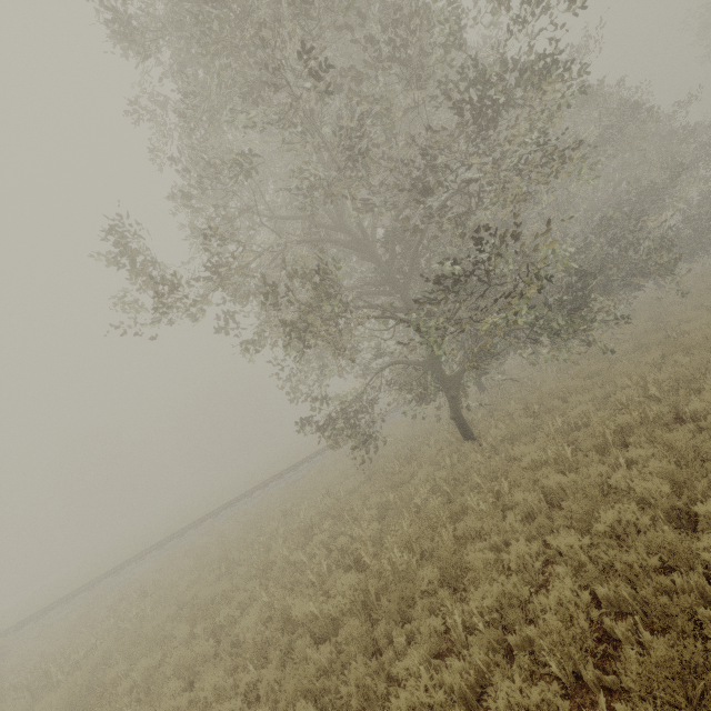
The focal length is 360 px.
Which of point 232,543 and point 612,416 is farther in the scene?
point 232,543

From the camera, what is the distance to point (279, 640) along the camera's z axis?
711 cm

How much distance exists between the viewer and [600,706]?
10.7ft

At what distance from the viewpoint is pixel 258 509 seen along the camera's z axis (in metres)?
19.3

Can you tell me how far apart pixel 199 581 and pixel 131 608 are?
9.54ft

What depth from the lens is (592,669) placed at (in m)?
3.78

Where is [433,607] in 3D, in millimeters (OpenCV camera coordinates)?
(1262, 4053, 5727)

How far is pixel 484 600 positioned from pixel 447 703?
1.25 m

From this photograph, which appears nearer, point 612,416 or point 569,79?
point 569,79

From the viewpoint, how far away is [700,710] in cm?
315

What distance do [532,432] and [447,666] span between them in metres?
8.03

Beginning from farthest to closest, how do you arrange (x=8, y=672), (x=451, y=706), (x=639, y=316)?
1. (x=639, y=316)
2. (x=8, y=672)
3. (x=451, y=706)

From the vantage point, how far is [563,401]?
12.3 meters

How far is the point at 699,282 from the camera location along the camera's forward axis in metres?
17.9

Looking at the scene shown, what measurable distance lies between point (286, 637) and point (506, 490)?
5.36m

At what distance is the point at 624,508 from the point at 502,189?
21.6ft

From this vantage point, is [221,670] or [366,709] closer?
[366,709]

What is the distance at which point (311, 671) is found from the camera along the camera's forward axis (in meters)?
5.18

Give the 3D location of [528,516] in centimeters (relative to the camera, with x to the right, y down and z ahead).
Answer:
(347, 322, 714)

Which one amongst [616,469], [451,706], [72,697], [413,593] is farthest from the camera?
[72,697]

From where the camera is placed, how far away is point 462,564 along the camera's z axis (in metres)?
6.43
